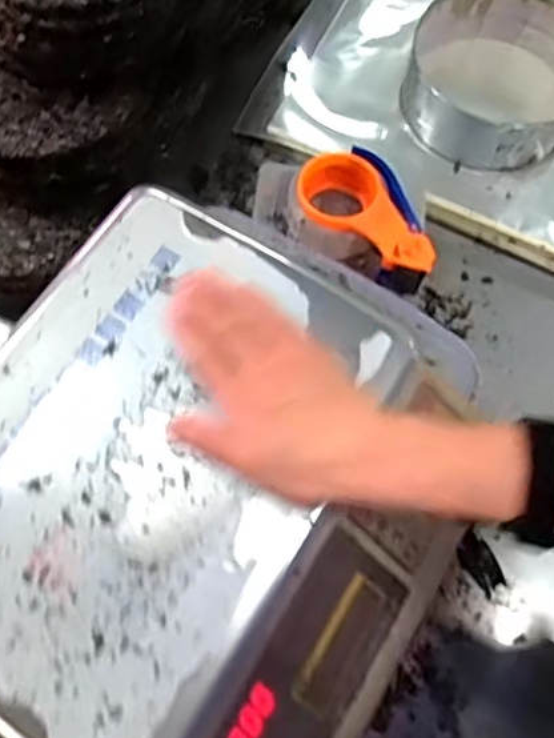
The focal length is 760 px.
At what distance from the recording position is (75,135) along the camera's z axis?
67.8 cm

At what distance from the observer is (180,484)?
46.3cm

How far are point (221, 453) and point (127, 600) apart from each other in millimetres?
96

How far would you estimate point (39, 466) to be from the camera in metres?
0.460

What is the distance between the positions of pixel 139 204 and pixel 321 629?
31.1cm

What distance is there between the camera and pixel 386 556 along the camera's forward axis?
522 millimetres

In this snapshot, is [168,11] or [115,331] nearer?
[115,331]

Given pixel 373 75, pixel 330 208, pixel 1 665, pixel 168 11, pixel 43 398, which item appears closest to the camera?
pixel 1 665

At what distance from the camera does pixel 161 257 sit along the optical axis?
51.4cm

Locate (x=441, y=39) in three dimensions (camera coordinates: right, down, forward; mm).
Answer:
(206, -414, 925)

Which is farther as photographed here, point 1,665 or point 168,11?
point 168,11

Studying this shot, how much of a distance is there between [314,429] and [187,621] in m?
0.127

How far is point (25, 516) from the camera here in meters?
0.448

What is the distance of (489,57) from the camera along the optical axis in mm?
924

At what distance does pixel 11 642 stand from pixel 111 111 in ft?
1.528

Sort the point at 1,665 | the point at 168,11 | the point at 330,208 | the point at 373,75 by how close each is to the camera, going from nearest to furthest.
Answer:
the point at 1,665 → the point at 168,11 → the point at 330,208 → the point at 373,75

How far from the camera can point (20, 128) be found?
2.246 ft

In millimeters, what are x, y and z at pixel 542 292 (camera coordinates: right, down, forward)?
(290, -86, 841)

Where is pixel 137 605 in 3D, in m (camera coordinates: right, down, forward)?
(-0.079, 0.131, 0.437)

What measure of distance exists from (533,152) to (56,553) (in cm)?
66.9

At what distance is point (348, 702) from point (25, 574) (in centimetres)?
21.8

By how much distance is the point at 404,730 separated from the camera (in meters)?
0.681

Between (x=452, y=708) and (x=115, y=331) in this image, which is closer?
(x=115, y=331)
